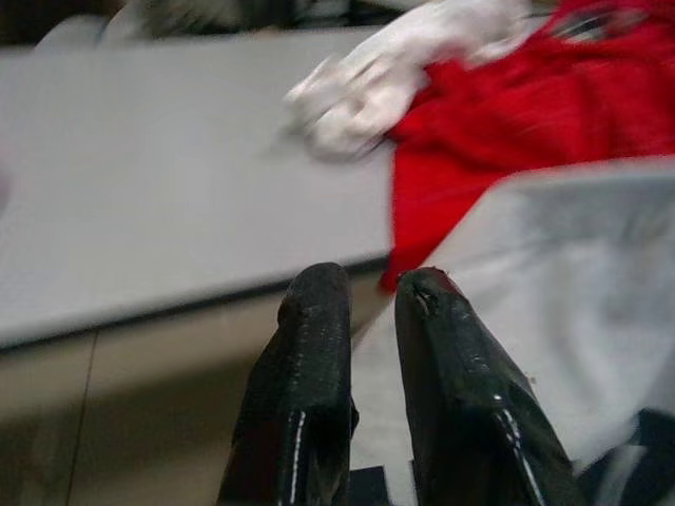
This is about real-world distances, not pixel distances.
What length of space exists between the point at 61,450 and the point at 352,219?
91.8 centimetres

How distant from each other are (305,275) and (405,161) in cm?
29.1

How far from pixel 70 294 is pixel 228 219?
107mm

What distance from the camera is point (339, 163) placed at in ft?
1.213

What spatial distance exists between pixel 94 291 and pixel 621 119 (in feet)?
1.289

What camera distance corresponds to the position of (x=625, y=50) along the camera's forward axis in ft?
1.219

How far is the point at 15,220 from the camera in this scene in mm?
301

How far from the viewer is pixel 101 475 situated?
83.3 centimetres

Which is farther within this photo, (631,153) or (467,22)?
(467,22)

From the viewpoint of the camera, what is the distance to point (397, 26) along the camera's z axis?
497 mm

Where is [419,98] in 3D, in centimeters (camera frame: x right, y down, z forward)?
(7.8, -15.5, 42.6)

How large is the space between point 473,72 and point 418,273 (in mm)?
404

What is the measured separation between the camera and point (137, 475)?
83.4cm

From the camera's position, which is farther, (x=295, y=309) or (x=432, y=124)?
(x=432, y=124)

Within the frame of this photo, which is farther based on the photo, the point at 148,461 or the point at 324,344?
the point at 148,461

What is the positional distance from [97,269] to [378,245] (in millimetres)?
173

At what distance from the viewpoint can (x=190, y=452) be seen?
87.4cm

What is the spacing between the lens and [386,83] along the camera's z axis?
0.421 meters

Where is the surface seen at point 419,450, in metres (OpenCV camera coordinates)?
(0.013, 0.033, 0.070)

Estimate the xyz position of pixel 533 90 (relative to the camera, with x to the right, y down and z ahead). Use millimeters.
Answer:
(171, -145, 376)

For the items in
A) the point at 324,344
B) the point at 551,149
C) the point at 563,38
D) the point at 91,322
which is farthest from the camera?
the point at 563,38

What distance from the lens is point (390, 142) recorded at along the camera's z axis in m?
0.398

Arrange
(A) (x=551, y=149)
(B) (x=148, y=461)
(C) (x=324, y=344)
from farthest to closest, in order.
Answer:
(B) (x=148, y=461), (A) (x=551, y=149), (C) (x=324, y=344)
